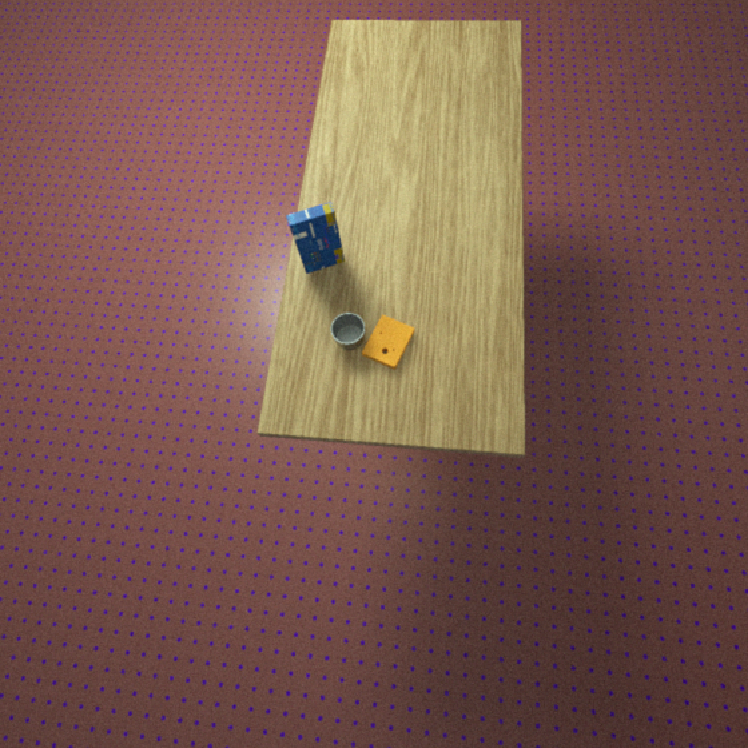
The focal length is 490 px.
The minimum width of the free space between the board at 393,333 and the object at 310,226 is 6.8 in.
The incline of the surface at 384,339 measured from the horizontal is 0°.
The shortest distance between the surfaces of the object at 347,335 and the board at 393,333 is 0.4 in.
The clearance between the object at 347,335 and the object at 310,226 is 6.1 in.
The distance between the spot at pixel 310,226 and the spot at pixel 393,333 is 11.0 in.
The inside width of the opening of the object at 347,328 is 2.7 in.
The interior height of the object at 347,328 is 1.7 in.
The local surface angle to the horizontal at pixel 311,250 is 90°.
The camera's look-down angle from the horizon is 70°.
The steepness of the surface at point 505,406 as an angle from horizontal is 0°.
